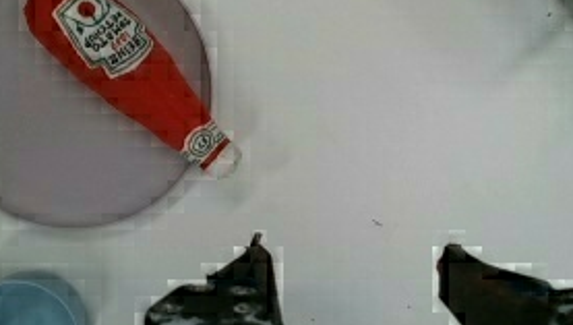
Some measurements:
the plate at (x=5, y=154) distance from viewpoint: 52.7 cm
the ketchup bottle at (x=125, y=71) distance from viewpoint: 48.9 cm
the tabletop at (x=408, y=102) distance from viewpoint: 56.8 cm
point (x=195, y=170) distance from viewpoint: 54.9 cm
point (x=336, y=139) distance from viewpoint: 56.2 cm
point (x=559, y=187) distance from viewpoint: 58.0 cm
